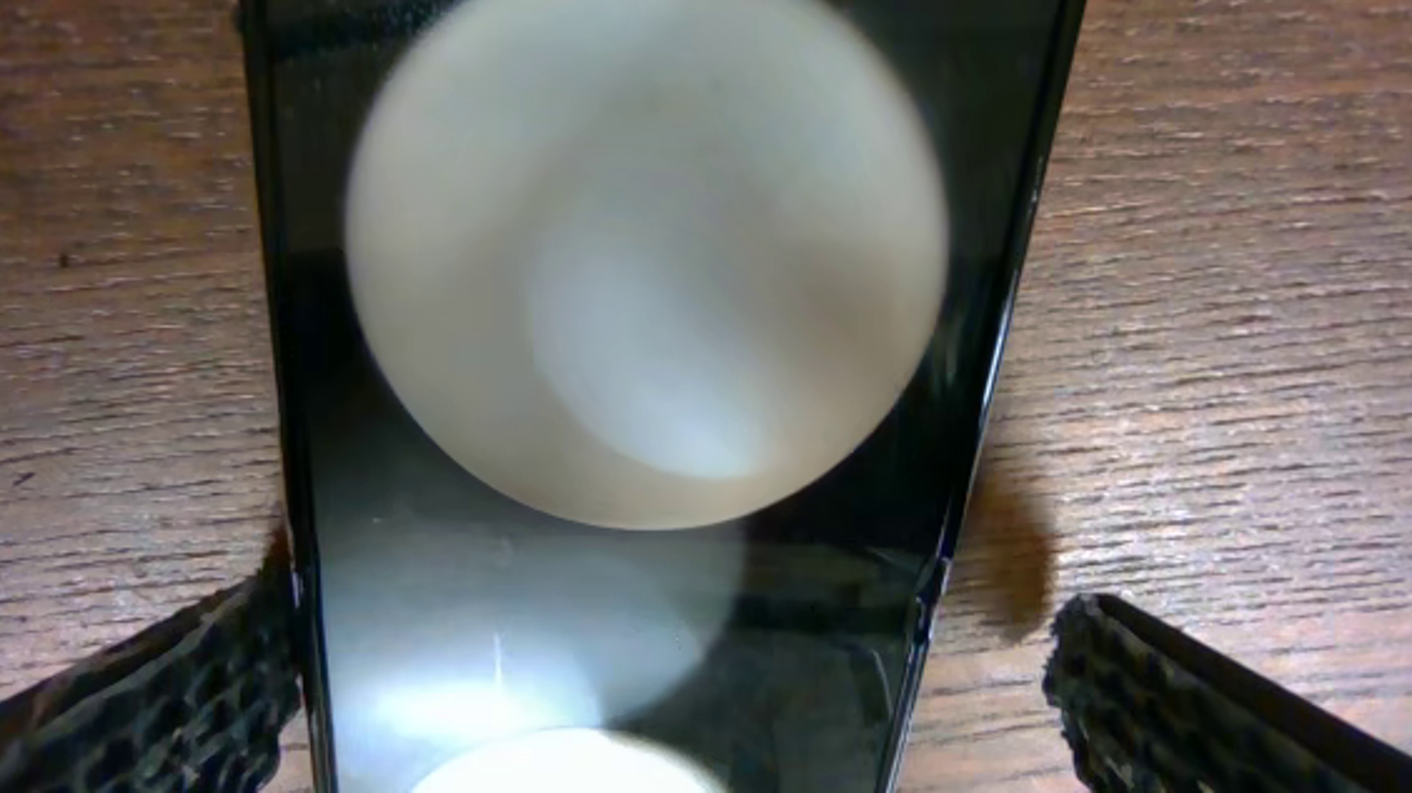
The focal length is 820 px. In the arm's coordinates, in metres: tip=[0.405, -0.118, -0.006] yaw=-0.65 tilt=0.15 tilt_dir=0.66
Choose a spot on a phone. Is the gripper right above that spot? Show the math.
Phone: pixel (719, 644)
Where the gripper would land: (686, 620)
Gap right in the picture: about 0.004 m
Gap up in the picture: about -0.004 m
Picture right, in the arm's axes = (cos(yaw), sin(yaw)) = (cos(-0.65), sin(-0.65)) = (0.796, -0.605)
Picture up, in the arm's axes = (-sin(yaw), cos(yaw)) = (0.605, 0.796)
Move = gap right * picture right + gap up * picture up = 0.004 * (0.796, -0.605) + (-0.004) * (0.605, 0.796) = (0.001, -0.006) m
Target = tip + move = (0.405, -0.118) + (0.001, -0.006) = (0.406, -0.124) m
Length of the move = sqrt(0.001^2 + (-0.006)^2) = 0.006 m
Lined up (within 0.02 m)? 0.006 < 0.02, so yes
